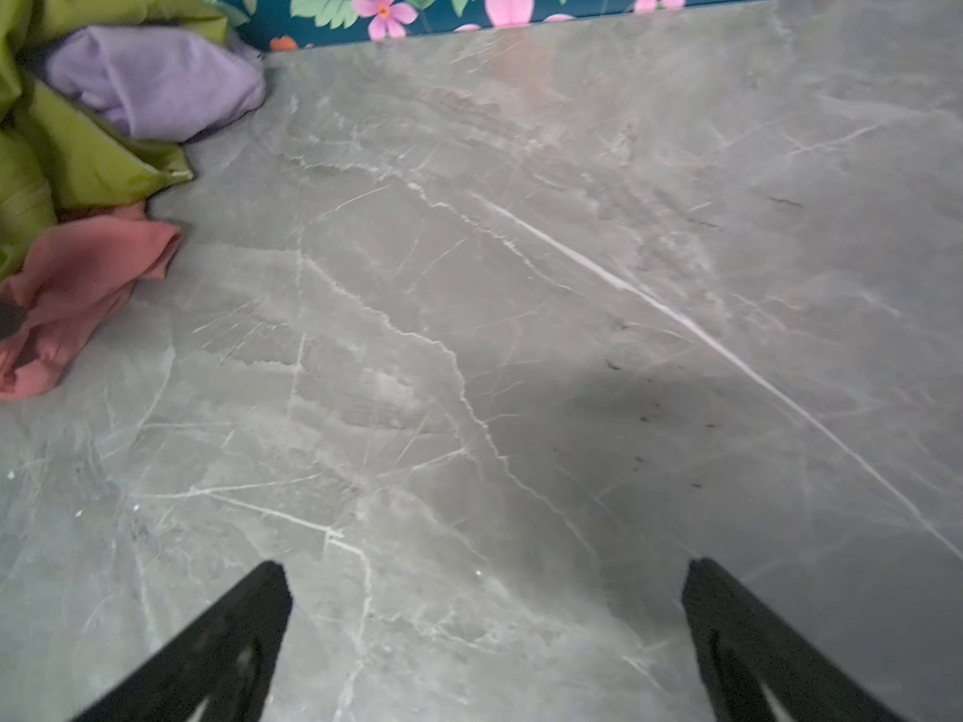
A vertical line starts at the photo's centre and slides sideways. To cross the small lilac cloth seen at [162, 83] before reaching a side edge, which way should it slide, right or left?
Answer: Left
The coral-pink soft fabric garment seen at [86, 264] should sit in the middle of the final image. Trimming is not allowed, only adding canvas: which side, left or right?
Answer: Left
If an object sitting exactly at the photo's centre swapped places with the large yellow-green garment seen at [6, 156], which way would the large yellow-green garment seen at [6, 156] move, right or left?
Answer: Right
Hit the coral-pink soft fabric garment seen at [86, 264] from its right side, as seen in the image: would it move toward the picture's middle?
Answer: No
